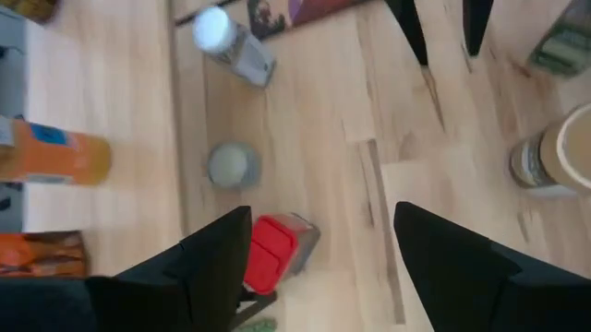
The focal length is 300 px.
what is distance of the red-lidded jar to the camera
(in millimeters) Leave out the unit.
272
What's the depth of point (x=16, y=257) in this frame, in millimeters? Leave out the unit.
236
depth from camera for the grey-lidded jar at (x=231, y=165)
(in millimeters) Leave out the unit.
353
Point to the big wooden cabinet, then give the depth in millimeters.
Not visible
